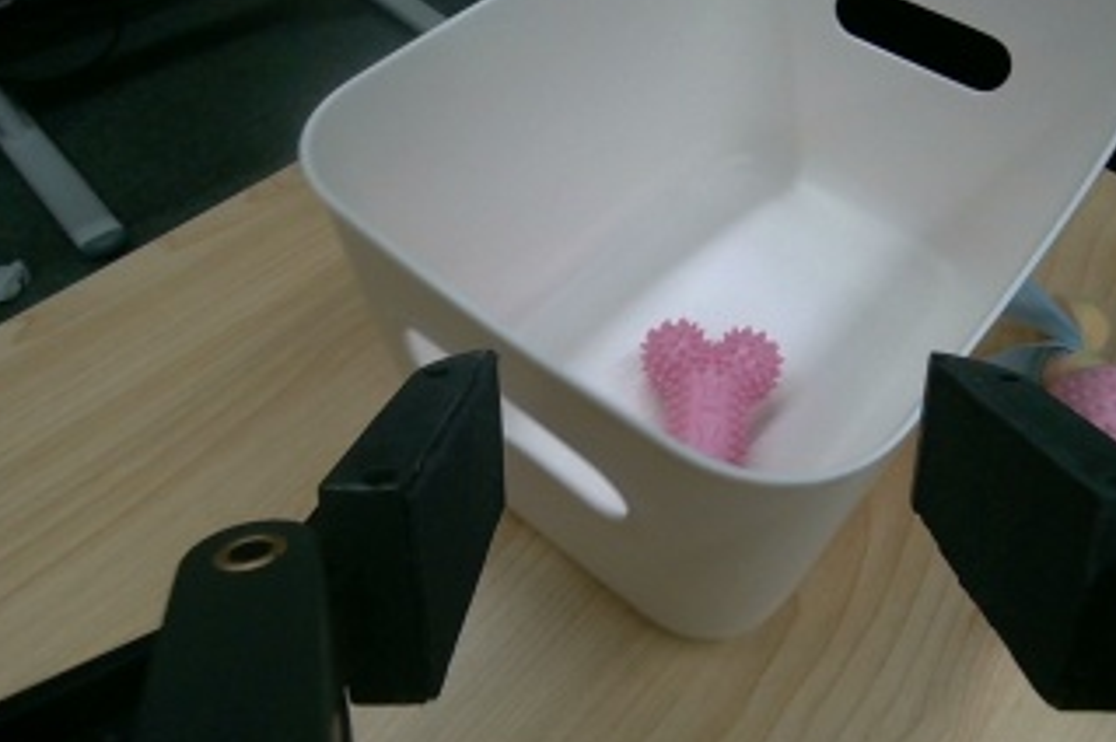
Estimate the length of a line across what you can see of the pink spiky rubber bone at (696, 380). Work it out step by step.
Actual size ≈ 4.8 cm
Edge pixels: (645, 363), (758, 401)
Size in pixels = √((758 − 645)² + (401 − 363)²) = 119 px
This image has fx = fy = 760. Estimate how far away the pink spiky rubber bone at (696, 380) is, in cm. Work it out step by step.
Depth = focal length × actual size ÷ size in pixels = 760 × 4.8 ÷ 119 = 30.7 cm
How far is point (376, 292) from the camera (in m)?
0.221
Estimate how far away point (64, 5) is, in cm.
155.0
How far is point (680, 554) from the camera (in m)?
0.199
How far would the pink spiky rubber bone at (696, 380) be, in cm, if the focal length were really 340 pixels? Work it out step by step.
Depth = focal length × actual size ÷ size in pixels = 340 × 4.8 ÷ 119 = 13.7 cm
